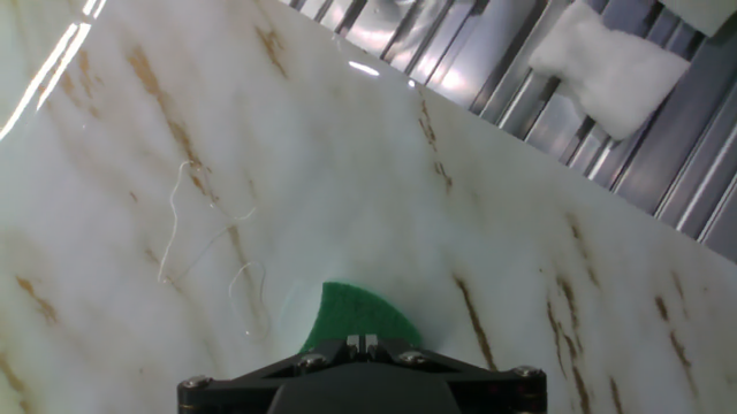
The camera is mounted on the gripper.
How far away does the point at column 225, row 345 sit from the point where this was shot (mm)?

389 mm or so.

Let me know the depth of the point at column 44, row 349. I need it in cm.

Around 38.4 cm.

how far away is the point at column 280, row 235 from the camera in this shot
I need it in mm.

Estimated at 393 mm.

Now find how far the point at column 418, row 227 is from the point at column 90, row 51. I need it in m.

0.281 m

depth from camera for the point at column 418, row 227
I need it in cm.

I'd estimate 39.7 cm.

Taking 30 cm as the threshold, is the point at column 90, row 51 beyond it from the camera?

Yes

